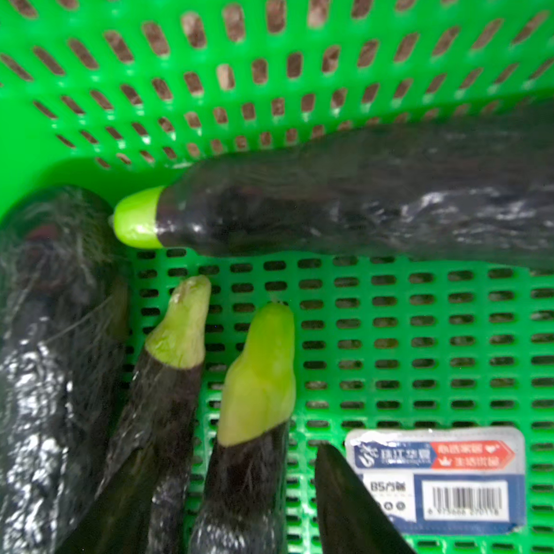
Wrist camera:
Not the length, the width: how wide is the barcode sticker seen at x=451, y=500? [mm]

14 mm

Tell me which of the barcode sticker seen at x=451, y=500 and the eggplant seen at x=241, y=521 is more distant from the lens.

The barcode sticker

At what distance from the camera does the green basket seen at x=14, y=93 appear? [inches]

3.3 in

